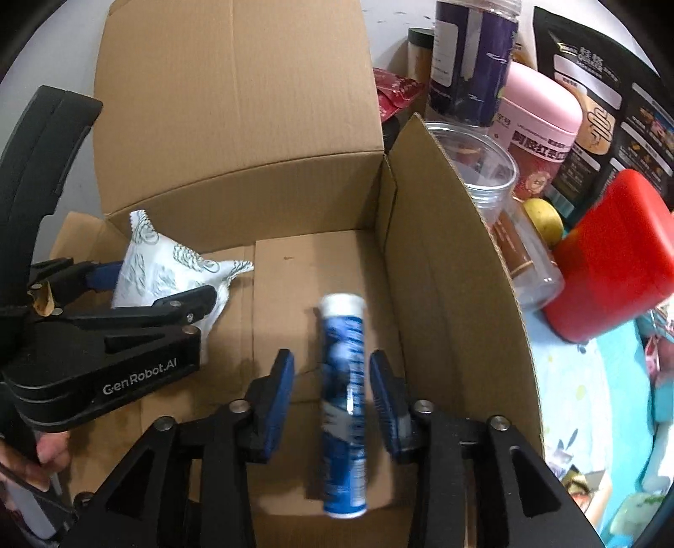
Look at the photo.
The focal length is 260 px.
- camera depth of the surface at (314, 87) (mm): 126
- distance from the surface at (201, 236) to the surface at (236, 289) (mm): 56
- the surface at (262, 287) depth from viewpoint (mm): 205
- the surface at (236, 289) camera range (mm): 207
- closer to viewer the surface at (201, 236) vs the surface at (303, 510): surface at (303, 510)
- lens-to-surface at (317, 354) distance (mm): 182
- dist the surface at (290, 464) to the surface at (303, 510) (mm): 39
